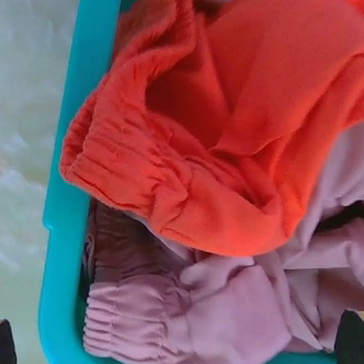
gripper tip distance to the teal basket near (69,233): 8.1 cm
